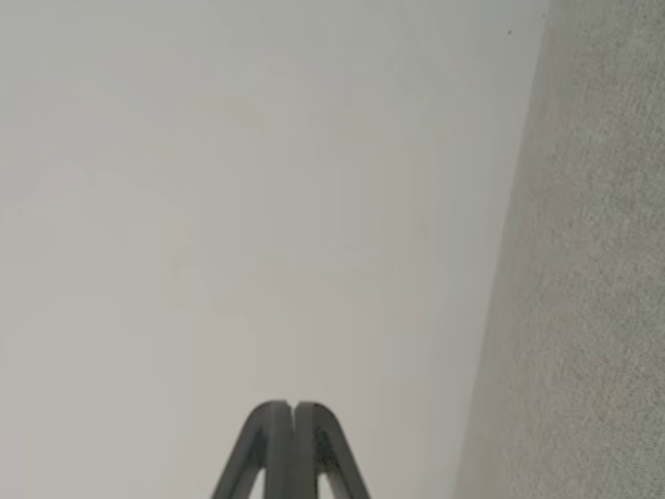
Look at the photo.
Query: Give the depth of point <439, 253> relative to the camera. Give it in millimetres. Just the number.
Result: 650
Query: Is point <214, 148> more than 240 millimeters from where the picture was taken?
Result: Yes.
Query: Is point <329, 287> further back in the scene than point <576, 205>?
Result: Yes.
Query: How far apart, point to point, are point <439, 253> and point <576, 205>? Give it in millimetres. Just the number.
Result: 355
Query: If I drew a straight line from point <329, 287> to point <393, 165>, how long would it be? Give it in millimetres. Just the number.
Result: 125
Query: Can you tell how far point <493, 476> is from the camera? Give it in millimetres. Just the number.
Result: 379
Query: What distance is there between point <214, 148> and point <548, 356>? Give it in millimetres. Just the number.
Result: 356
